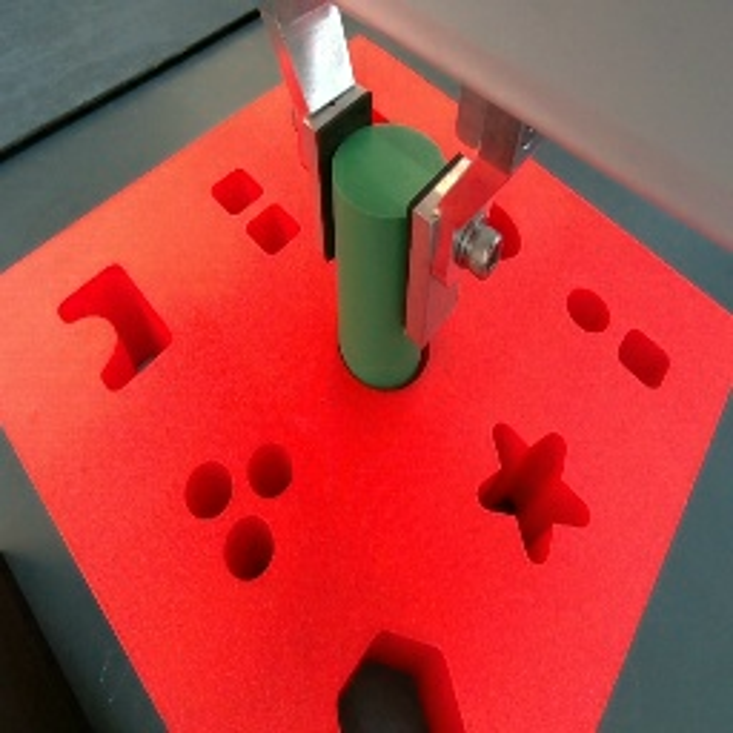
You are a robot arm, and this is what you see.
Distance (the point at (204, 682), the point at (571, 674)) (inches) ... 4
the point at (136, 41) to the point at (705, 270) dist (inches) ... 15
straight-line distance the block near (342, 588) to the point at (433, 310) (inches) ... 3
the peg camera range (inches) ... 5
